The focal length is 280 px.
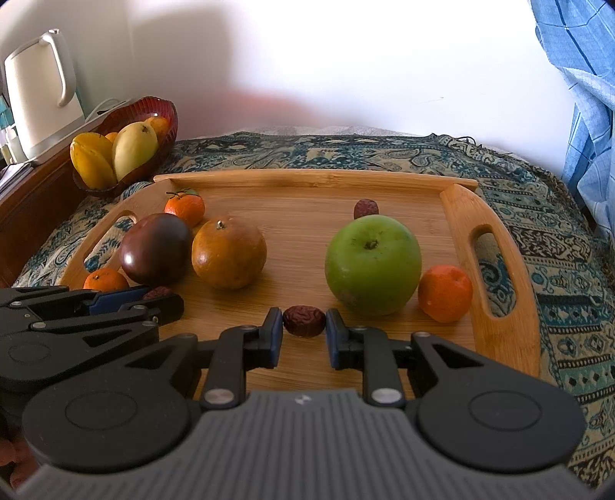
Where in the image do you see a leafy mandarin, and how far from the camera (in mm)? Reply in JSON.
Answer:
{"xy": [185, 208], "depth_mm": 250}

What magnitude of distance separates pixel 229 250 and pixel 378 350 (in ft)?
0.400

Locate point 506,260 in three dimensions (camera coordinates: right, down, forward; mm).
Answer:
(141, 11, 164)

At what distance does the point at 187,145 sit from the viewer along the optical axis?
50.7 centimetres

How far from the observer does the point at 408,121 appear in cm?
49.2

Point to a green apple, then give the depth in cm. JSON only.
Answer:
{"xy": [373, 265], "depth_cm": 14.8}

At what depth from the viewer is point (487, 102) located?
0.413 metres

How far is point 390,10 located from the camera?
356mm

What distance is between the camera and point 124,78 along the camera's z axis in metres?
0.521

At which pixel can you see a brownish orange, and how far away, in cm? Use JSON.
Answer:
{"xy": [230, 254], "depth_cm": 17.7}

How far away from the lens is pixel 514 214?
0.258m

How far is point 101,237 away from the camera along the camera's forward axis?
235 mm

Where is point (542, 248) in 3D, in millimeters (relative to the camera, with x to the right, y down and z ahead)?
(239, 4, 213)

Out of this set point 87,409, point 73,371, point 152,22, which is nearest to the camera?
point 87,409

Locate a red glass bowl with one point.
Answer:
(162, 110)

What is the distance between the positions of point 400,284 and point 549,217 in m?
0.277

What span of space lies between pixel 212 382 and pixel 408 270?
118 millimetres

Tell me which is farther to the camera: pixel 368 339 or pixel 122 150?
pixel 122 150

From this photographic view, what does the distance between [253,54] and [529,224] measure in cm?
53.8

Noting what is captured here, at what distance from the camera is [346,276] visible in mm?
154

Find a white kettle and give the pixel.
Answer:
(42, 89)

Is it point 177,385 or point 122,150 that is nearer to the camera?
point 177,385
